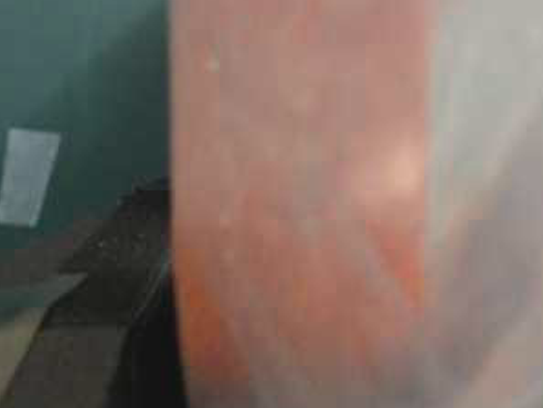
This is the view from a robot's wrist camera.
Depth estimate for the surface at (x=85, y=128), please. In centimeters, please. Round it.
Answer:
21 centimeters
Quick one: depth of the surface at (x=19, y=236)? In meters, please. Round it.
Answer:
0.20 meters
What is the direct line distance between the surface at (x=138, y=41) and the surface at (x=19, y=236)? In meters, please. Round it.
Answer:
0.04 meters
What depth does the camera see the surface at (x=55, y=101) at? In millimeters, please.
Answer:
209 millimeters
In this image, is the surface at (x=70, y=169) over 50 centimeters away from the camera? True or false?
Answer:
false
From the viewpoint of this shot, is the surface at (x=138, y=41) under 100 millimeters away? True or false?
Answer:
false
